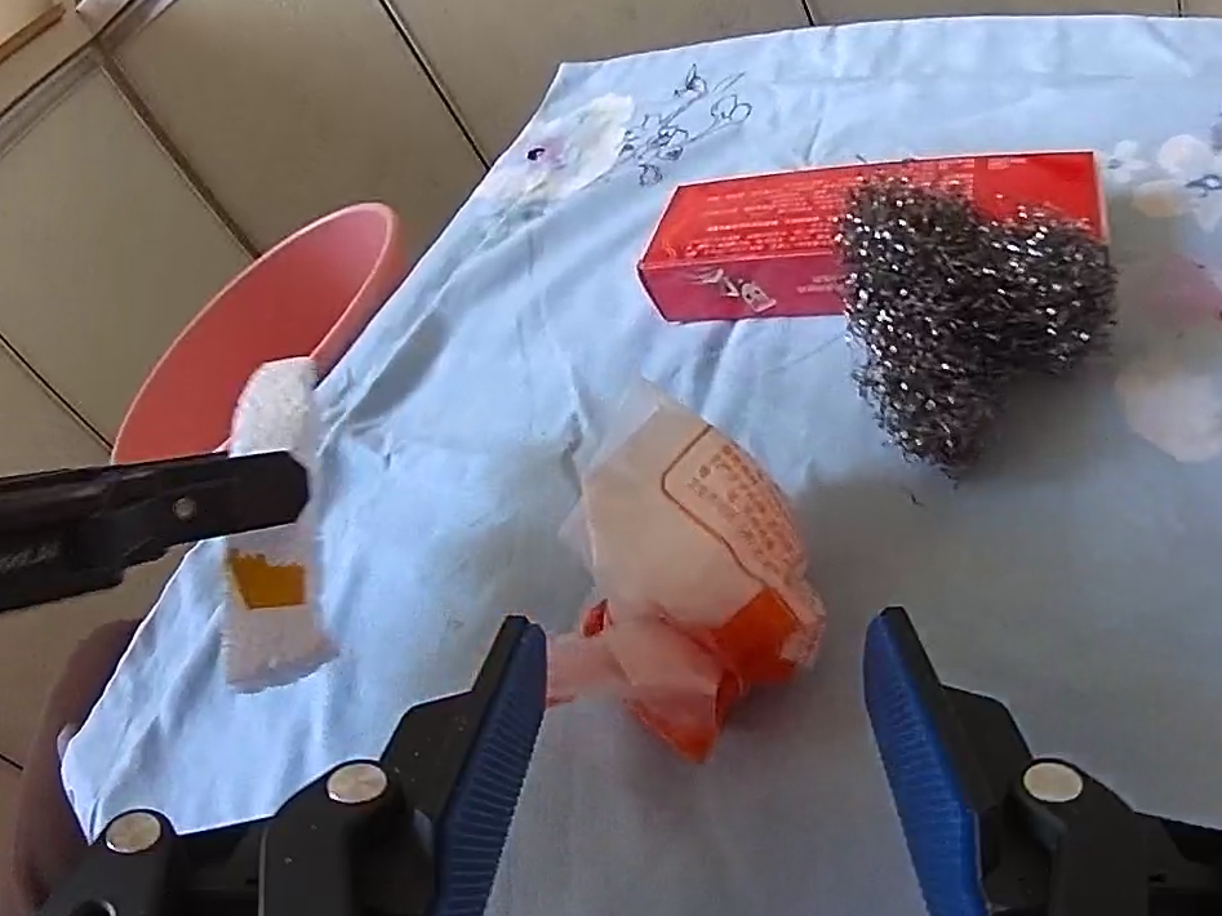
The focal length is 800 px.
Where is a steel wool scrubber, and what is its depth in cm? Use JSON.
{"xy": [973, 311], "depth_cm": 16.5}
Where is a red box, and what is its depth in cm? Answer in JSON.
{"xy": [755, 230], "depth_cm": 22.8}
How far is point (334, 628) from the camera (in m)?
0.224
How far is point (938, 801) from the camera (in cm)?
8.1
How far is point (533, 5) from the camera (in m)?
0.713
